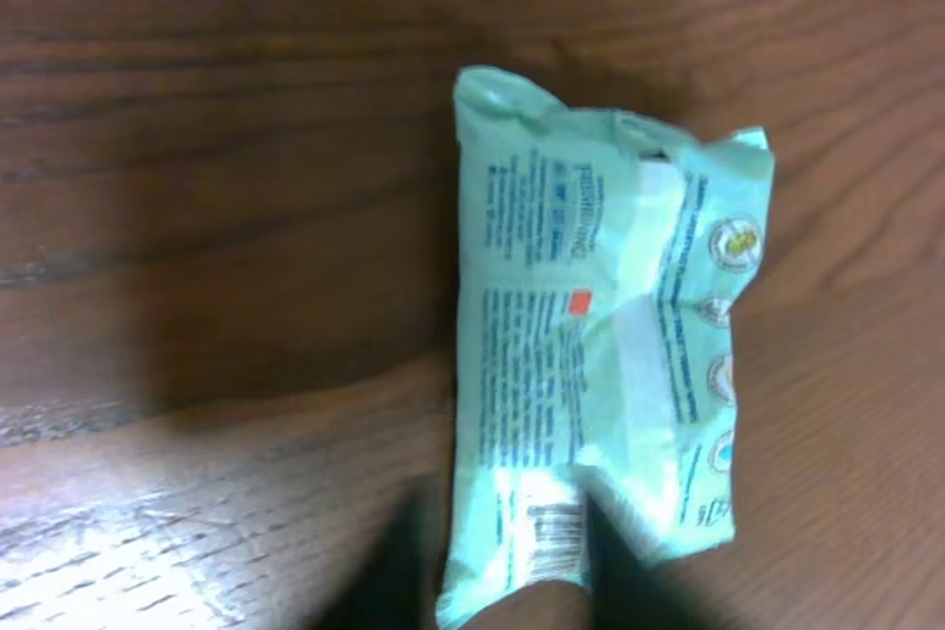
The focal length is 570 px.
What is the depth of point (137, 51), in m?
0.107
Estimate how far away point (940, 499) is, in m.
0.259
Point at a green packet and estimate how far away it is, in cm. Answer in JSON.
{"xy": [611, 210], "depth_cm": 12.1}
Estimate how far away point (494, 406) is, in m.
0.123
